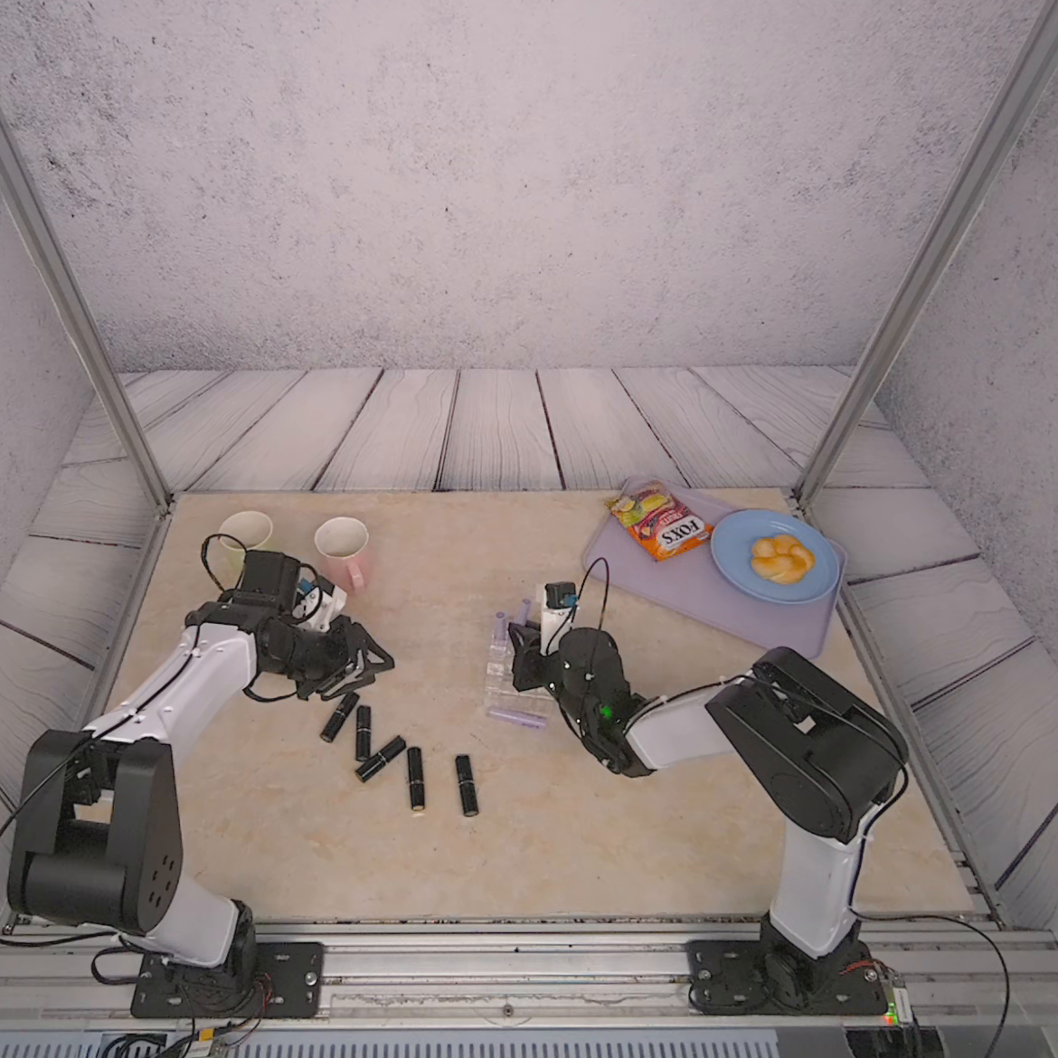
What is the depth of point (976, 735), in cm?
88.6
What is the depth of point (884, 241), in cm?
92.8
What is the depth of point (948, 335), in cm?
92.4
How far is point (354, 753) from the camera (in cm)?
91.6
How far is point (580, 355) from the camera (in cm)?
105.9
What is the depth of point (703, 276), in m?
0.965
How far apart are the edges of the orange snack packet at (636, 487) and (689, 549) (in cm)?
14.1
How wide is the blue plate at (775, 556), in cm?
20.3
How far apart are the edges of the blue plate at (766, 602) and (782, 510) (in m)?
0.197
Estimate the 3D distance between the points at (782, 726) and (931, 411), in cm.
68.8
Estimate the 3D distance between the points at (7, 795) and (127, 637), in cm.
27.5
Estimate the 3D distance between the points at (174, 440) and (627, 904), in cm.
98.5
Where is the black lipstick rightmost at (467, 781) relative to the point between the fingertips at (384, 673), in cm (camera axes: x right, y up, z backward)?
10.5, -14.3, -1.8
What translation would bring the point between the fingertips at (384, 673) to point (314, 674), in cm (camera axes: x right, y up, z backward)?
-7.2, 1.6, 9.0
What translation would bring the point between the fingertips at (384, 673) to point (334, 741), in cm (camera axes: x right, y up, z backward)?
-7.5, -10.6, -6.7
